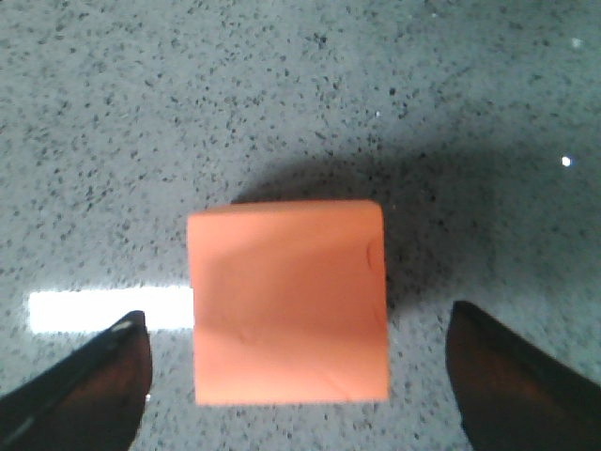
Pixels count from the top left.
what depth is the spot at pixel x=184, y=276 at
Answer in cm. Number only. 20.8
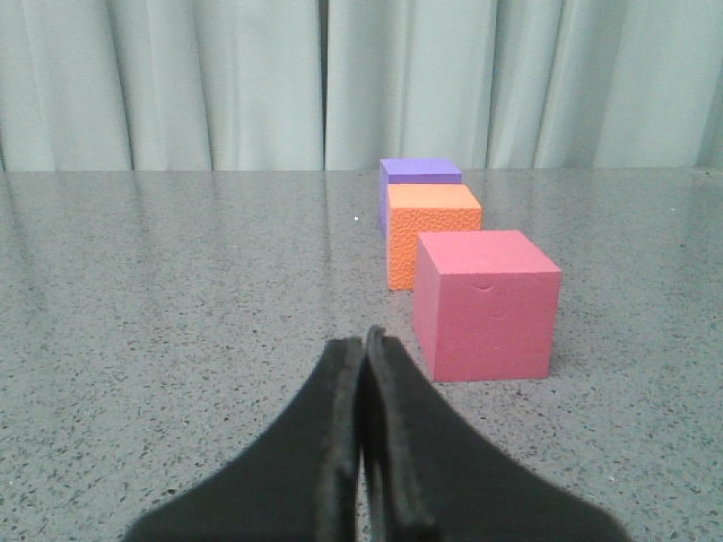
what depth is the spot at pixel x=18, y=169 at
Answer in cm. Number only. 70.6
